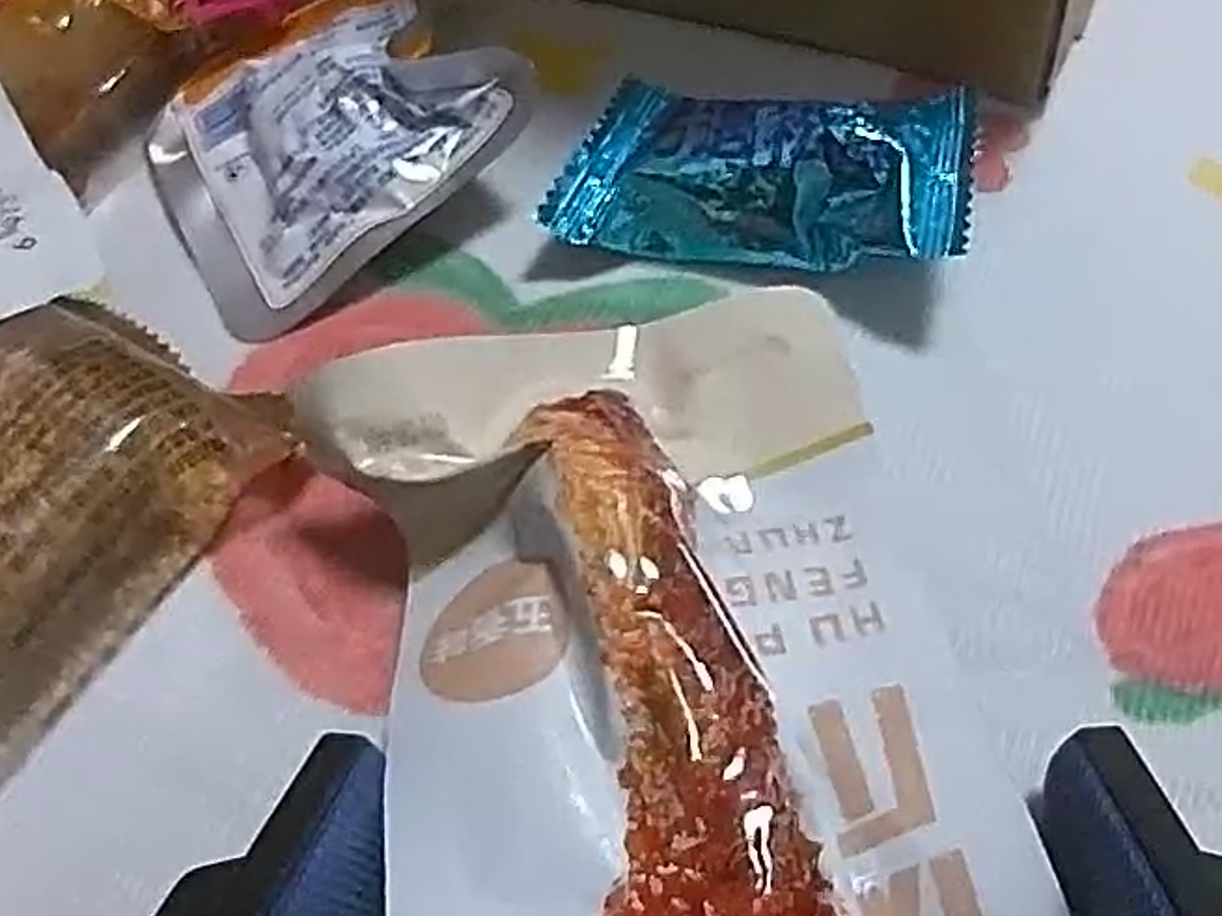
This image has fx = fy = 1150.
[request] Would a student be correct in claiming the camera is closer to the chicken-foot pouch than to the teal wrapper?
[reply] yes
[request] Towing the teal wrapper and the chicken-foot pouch away from the lens together, is the chicken-foot pouch the trailing one?
[reply] yes
[request] With a dark bar growing down from the image's top, would the teal wrapper stay uncovered longer than the chicken-foot pouch?
[reply] no
